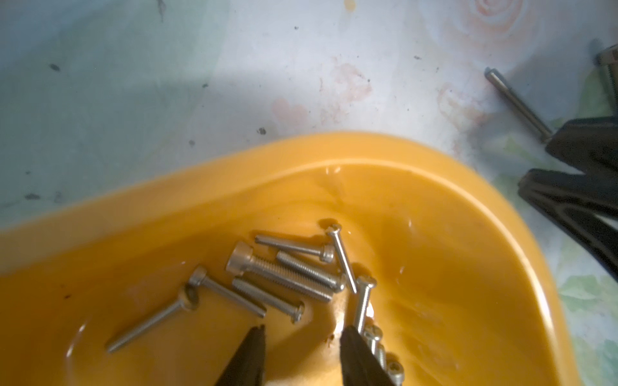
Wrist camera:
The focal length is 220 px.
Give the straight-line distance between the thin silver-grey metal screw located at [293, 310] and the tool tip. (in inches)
0.4 in
